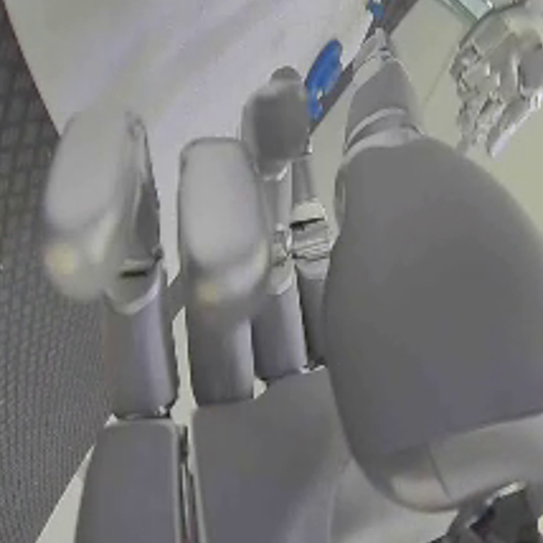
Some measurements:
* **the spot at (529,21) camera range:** 23cm
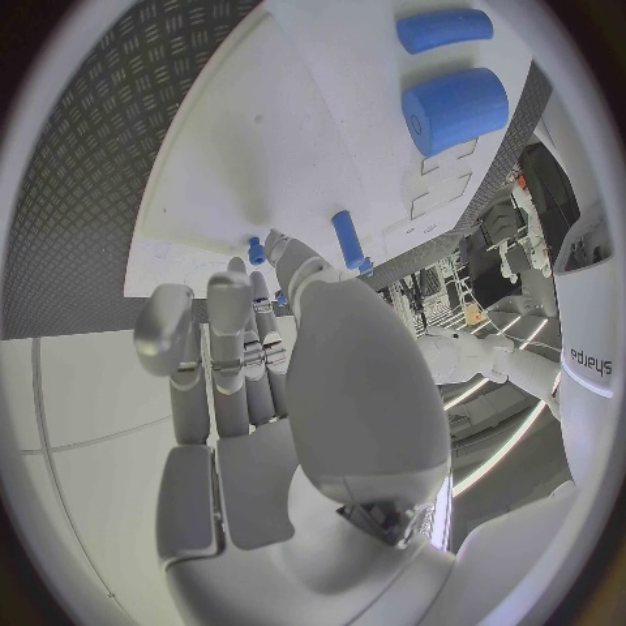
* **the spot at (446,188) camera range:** 13cm
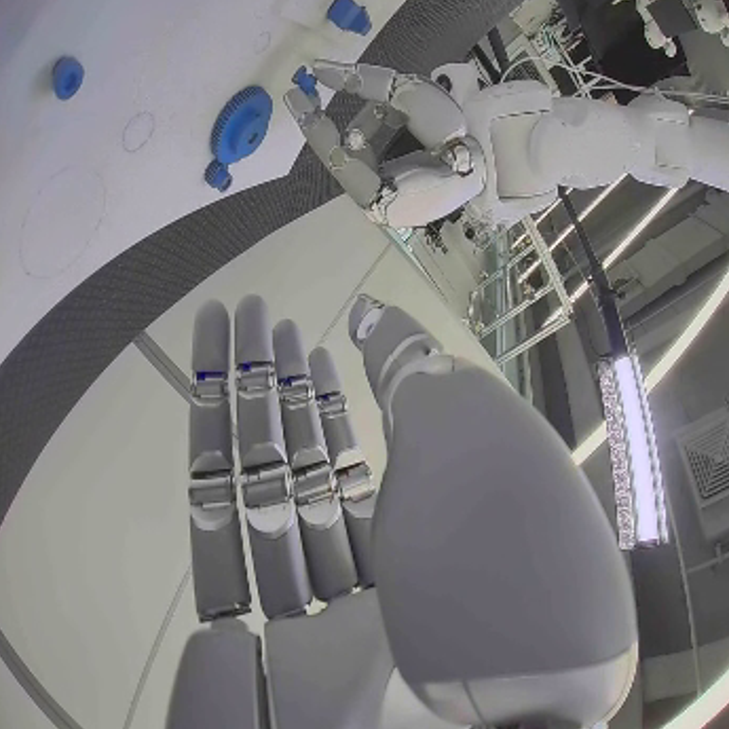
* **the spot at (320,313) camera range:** 119cm
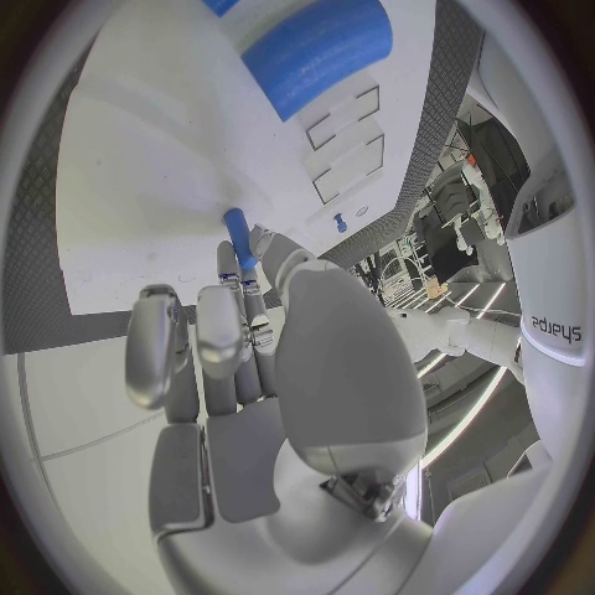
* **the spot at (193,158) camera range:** 8cm
